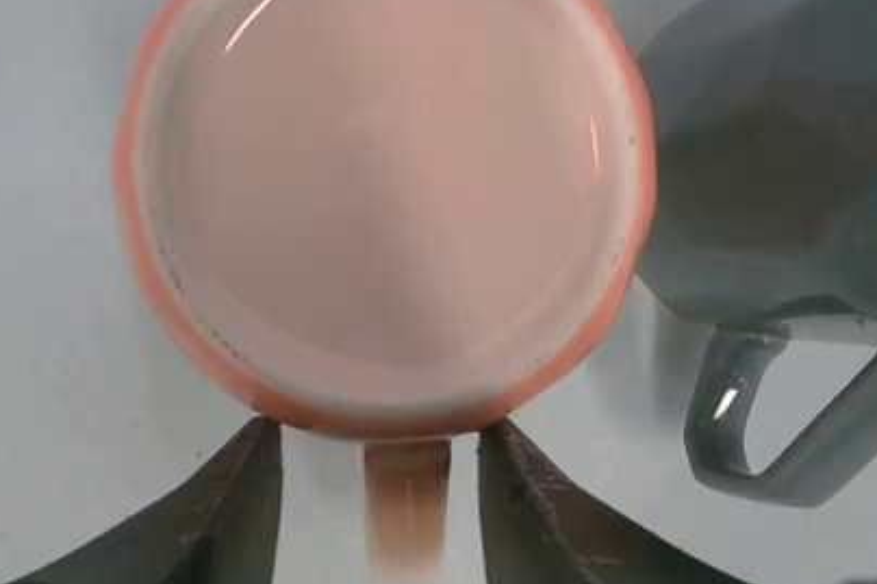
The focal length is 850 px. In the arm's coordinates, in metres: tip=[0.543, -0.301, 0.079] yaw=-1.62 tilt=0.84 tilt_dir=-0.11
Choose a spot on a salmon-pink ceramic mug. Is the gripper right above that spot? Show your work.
Salmon-pink ceramic mug: pixel (385, 140)
Where the gripper would land: (378, 430)
Offset right in the picture ≈ 0.000 m
Offset up in the picture ≈ 0.046 m
Picture right, in the arm's axes = (cos(yaw), sin(yaw)) = (cos(-1.62), sin(-1.62)) = (-0.049, -0.999)
Picture up, in the arm's axes = (-sin(yaw), cos(yaw)) = (0.999, -0.049)
Move = offset right × picture right + offset up × picture up = 0.000 × (-0.049, -0.999) + 0.046 × (0.999, -0.049) = (0.046, -0.002) m
Target = tip + move = (0.543, -0.301) + (0.046, -0.002) = (0.589, -0.303) m
Distance to move = √(0.046² + (-0.002)²) = 0.046 m
Lined up (within 0.02 m)? 0.046 ≥ 0.02, so no
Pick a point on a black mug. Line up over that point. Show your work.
Black mug: pixel (867, 159)
Where the gripper would land: (378, 430)
Offset right in the picture ≈ 0.067 m
Offset up in the picture ≈ 0.043 m
Picture right, in the arm's axes = (cos(yaw), sin(yaw)) = (cos(-1.62), sin(-1.62)) = (-0.049, -0.999)
Picture up, in the arm's axes = (-sin(yaw), cos(yaw)) = (0.999, -0.049)
Move = offset right × picture right + offset up × picture up = 0.067 × (-0.049, -0.999) + 0.043 × (0.999, -0.049) = (0.040, -0.069) m
Target = tip + move = (0.543, -0.301) + (0.040, -0.069) = (0.583, -0.370) m
Distance to move = √(0.040² + (-0.069)²) = 0.080 m
Lined up already (within 0.02 m)? 0.080 ≥ 0.02, so no
